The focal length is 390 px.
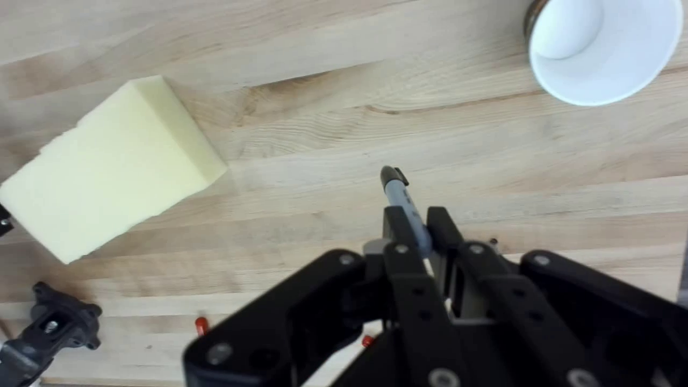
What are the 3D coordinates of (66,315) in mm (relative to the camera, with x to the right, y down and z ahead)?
(-467, 201, 660)

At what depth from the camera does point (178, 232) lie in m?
0.57

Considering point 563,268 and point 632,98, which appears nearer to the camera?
point 563,268

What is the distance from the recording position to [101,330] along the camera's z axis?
0.73 m

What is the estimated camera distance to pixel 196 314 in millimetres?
655

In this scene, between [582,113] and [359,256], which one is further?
[582,113]

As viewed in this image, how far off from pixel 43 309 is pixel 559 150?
0.81 meters

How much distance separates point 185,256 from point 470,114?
449mm

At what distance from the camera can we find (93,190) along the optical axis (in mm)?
486

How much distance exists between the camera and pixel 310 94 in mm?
432

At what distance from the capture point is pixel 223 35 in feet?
1.37

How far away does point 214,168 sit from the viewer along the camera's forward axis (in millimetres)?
480

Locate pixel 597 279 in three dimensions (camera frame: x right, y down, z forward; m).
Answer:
(0.071, 0.024, 0.111)

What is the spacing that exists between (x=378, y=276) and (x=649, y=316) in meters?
0.07

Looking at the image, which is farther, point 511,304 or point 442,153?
point 442,153

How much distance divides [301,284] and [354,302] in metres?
0.02

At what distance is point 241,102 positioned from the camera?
17.83 inches

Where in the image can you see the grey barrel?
(399, 193)
